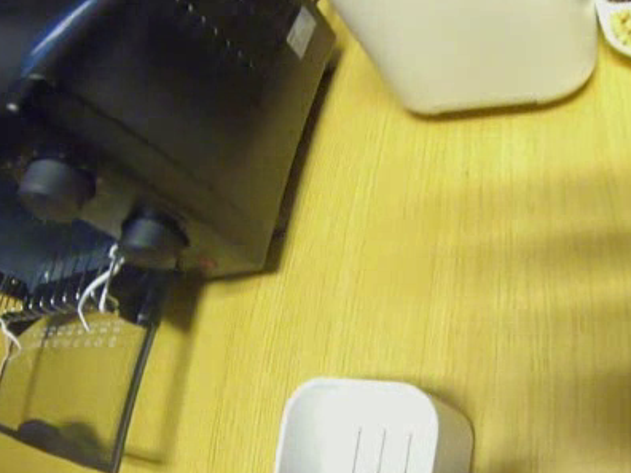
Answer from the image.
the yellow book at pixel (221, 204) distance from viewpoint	No yellow book in this image
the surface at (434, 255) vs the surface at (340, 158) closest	The surface at (434, 255)
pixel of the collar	Not in frame
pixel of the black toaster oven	(174, 88)
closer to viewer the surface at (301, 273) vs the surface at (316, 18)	The surface at (301, 273)
